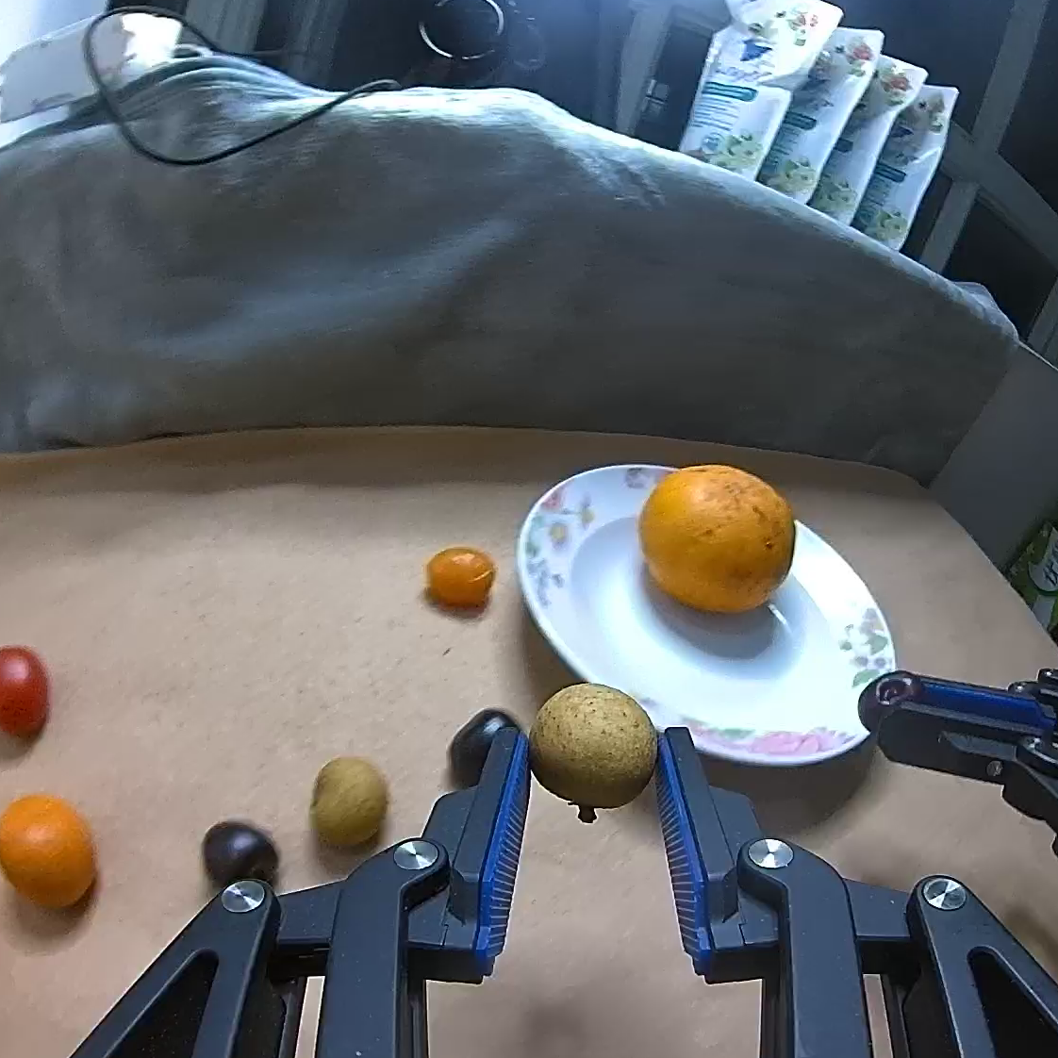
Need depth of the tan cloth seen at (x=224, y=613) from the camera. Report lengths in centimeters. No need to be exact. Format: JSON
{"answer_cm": 20}
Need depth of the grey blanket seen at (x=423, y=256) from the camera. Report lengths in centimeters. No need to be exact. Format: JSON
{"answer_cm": 22}
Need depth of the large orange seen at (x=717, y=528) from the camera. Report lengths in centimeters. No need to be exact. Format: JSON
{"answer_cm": 24}
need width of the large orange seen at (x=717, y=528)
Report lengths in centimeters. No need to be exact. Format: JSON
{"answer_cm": 7}
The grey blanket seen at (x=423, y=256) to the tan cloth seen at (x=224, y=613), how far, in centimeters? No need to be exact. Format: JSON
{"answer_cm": 18}
